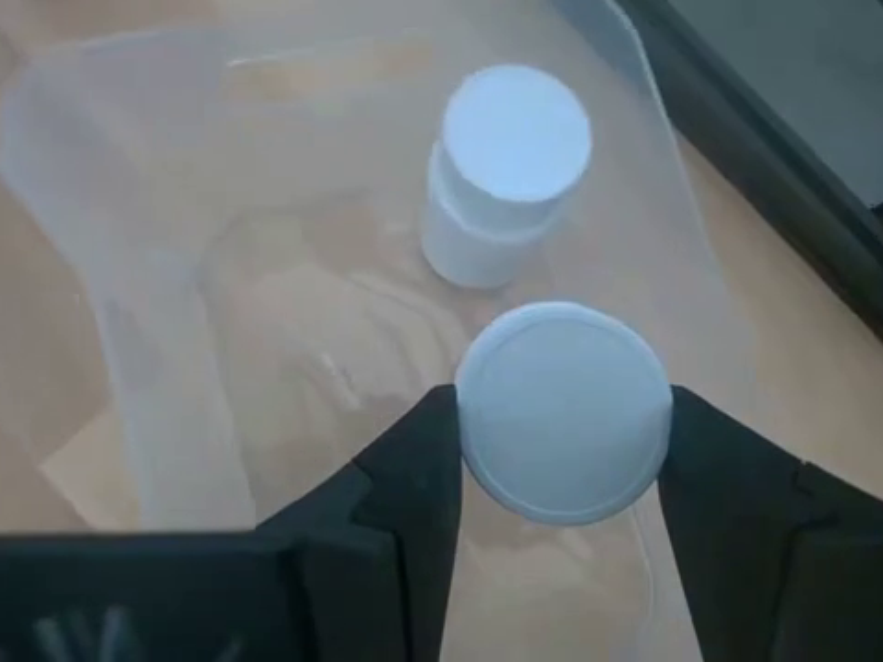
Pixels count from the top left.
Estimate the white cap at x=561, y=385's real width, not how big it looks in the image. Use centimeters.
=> ~3.4 cm.
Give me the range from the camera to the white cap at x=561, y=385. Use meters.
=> ~0.097 m.
